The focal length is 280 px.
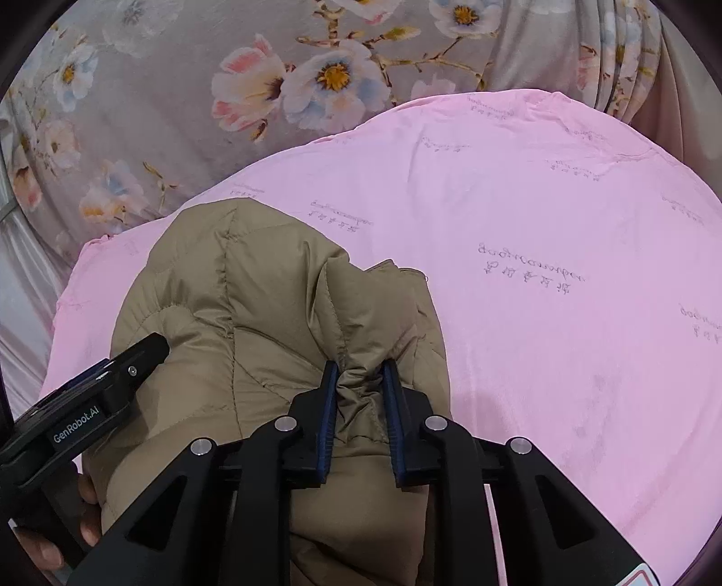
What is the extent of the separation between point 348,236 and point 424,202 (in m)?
0.097

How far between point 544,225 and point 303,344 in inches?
9.89

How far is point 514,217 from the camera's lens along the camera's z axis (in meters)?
0.247

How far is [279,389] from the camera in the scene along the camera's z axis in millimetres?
120

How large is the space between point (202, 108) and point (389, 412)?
63.3cm

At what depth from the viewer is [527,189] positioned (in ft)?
0.892

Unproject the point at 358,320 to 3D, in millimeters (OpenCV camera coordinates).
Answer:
(-1, 7, 112)

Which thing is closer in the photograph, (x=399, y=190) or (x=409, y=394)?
(x=409, y=394)

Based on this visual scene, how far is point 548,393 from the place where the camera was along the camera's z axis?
136 mm

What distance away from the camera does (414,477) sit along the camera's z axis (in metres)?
0.063

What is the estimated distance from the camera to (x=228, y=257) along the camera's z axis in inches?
5.23

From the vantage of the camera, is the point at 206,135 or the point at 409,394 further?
the point at 206,135

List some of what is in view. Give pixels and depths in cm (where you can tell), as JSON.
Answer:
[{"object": "pale satin cloth", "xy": [23, 280]}, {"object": "pink sheet", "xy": [542, 271], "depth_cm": 19.5}, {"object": "jacket", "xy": [253, 307], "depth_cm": 12.7}]

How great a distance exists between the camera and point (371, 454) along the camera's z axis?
100 mm

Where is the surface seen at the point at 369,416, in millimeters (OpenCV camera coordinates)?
(3, 46, 107)

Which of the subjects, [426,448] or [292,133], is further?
[292,133]

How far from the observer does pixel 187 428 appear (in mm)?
99

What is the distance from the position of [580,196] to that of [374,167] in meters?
0.295
